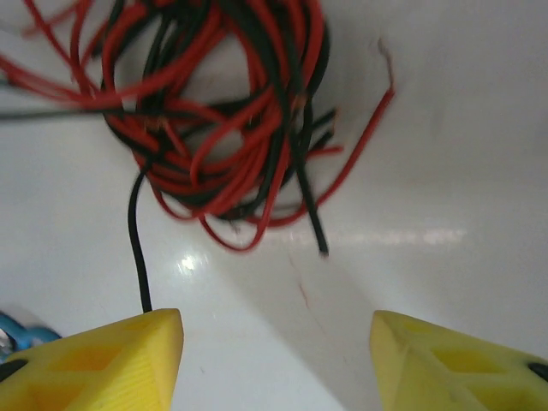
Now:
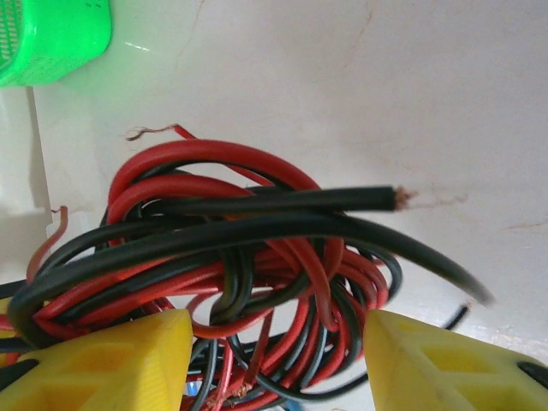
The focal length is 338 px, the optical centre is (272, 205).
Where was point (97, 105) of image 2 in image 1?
out of view
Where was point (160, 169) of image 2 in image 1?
moved
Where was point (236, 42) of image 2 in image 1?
out of view
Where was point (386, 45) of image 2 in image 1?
out of view
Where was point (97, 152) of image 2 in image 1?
out of view
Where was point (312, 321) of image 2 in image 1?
moved
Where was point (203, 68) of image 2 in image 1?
out of view
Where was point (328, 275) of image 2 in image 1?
on the gripper
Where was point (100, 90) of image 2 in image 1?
out of view
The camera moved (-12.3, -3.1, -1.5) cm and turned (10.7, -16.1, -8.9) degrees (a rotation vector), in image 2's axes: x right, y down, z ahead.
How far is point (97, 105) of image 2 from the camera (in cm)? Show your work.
Match in image 1: out of view, so can't triangulate
Estimated depth ≈ 42.0 cm
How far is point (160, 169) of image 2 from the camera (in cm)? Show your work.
Match in image 1: it moved, so can't triangulate
Estimated depth ≈ 8.2 cm
